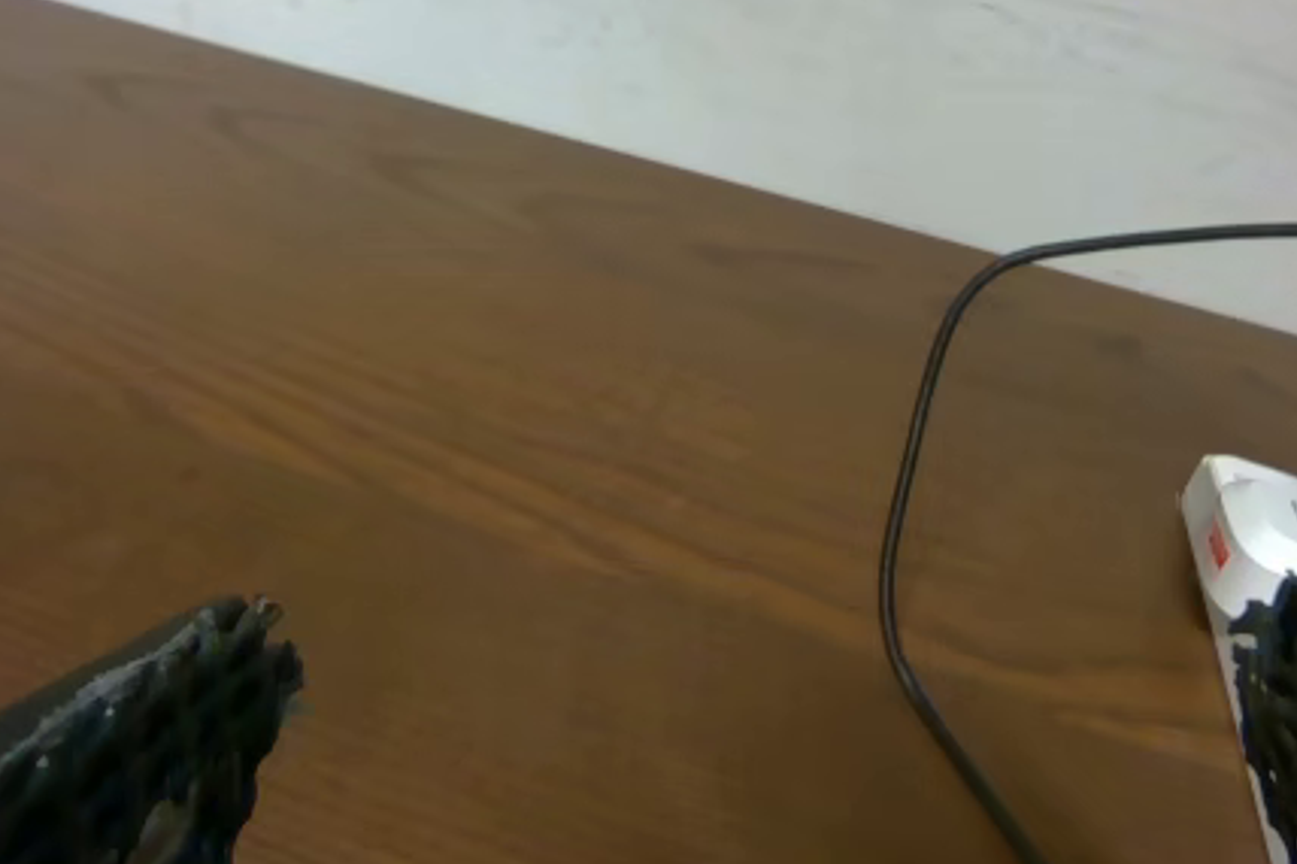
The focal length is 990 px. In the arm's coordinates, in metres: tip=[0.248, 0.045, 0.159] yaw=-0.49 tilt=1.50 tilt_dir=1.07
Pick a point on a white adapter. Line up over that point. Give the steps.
White adapter: pixel (1268, 522)
Going straight down, the gripper lands: below the image
Gap right in the image ≈ 0.193 m
Gap up in the image ≈ 0.191 m
Image right, in the arm's axes = (cos(yaw), sin(yaw)) = (cos(-0.49), sin(-0.49)) = (0.882, -0.471)
Image up, in the arm's axes = (-sin(yaw), cos(yaw)) = (0.471, 0.882)
Move = gap right · image right + gap up · image up = 0.193 · (0.882, -0.471) + 0.191 · (0.471, 0.882) = (0.260, 0.078) m
New position = tip + move = (0.248, 0.045) + (0.260, 0.078) = (0.508, 0.123) m
Length of the move = √(0.260² + 0.078²) = 0.271 m
Lined up before the move (within 0.02 m)? 0.271 ≥ 0.02, so no
